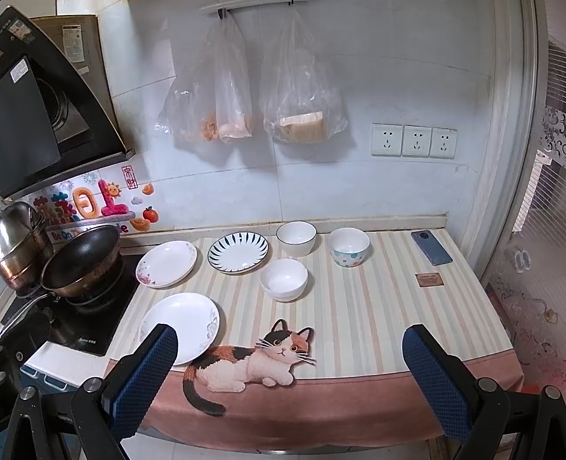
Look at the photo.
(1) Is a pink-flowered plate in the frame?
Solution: yes
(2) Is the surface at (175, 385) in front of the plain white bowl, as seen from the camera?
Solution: yes
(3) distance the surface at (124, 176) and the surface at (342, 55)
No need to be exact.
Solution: ~29 in
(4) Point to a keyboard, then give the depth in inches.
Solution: I don't see any keyboard in this image.
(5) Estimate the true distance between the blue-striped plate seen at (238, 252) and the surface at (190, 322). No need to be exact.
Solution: ~11 in
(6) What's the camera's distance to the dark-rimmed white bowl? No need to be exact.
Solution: ~31 in
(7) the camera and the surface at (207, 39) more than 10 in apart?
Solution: yes
